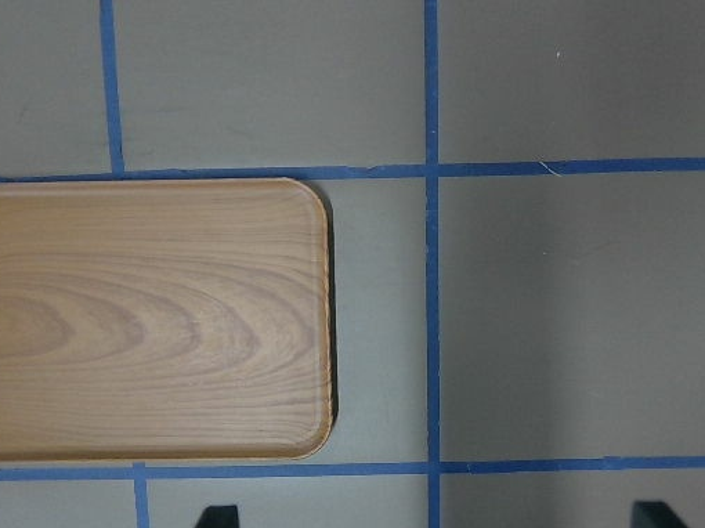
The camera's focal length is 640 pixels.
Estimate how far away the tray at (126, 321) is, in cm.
51.9
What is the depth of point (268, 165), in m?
0.495
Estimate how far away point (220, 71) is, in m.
0.486
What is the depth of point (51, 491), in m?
0.530
